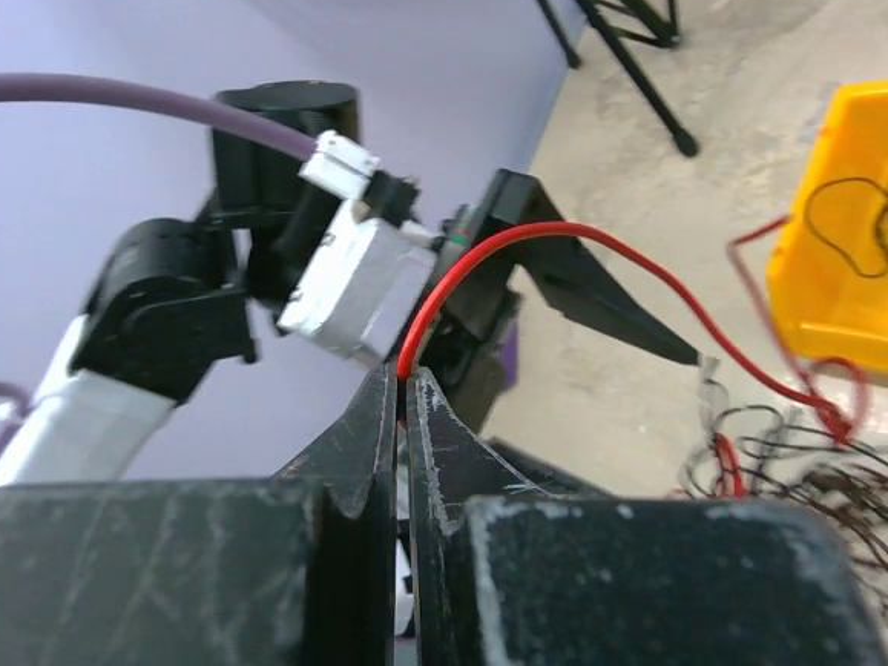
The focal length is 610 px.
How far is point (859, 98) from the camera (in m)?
0.393
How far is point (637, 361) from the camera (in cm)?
55.0
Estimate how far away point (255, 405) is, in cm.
71.0
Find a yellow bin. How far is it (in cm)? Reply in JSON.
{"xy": [828, 266], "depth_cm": 41.8}
